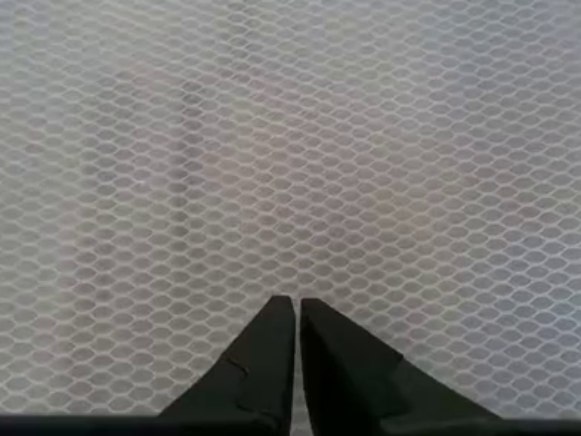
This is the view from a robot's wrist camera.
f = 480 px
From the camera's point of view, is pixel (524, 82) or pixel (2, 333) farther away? pixel (524, 82)
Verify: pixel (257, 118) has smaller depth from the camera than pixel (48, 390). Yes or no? no
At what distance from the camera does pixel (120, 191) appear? 11.7 cm
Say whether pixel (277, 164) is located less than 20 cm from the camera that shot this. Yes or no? yes
